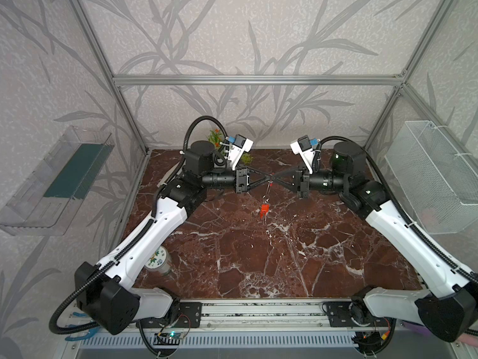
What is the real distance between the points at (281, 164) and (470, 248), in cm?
74.0
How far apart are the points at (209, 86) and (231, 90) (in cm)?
9.5
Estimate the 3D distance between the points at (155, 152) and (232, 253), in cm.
68.7
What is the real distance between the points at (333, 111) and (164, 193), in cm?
91.4
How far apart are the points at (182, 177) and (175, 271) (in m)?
0.452
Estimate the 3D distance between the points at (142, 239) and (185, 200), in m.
0.113
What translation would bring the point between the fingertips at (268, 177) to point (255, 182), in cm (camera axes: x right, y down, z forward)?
-3.6, 1.3, -1.4
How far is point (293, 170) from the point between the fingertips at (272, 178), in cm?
6.5
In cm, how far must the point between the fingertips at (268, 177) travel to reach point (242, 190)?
8.7
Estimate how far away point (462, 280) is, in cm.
39.9
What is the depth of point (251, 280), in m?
0.823
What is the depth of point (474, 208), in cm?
60.9
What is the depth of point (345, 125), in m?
1.192
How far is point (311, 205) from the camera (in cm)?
102.7
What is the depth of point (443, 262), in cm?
41.8
